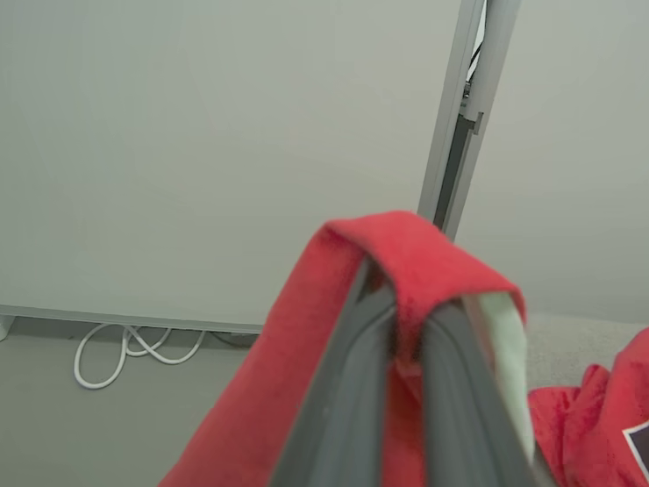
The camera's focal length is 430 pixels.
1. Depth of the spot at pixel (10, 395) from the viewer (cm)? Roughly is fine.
Approximately 75 centimetres
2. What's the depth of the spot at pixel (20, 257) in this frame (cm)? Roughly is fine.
Approximately 75 centimetres
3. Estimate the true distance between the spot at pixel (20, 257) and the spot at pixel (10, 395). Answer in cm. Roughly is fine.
Approximately 21 centimetres
